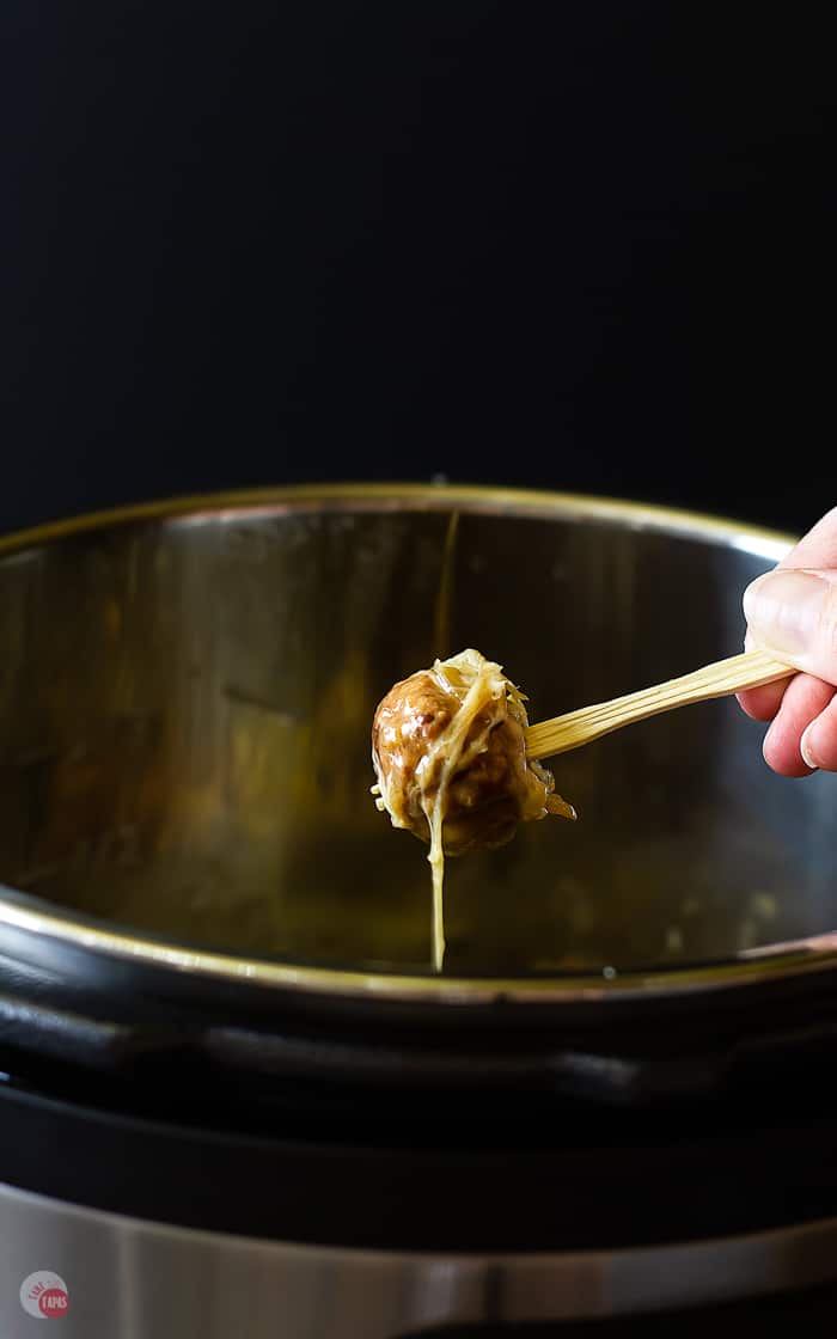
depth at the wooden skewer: 482 mm.
